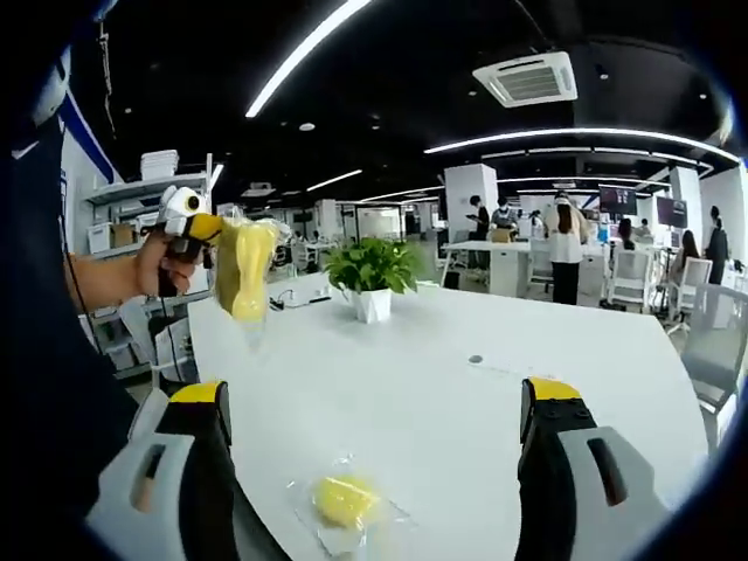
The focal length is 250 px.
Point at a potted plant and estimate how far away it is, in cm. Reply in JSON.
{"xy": [375, 268], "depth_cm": 84.8}
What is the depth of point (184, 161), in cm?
288.7
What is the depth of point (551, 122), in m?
2.464
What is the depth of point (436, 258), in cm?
558.4
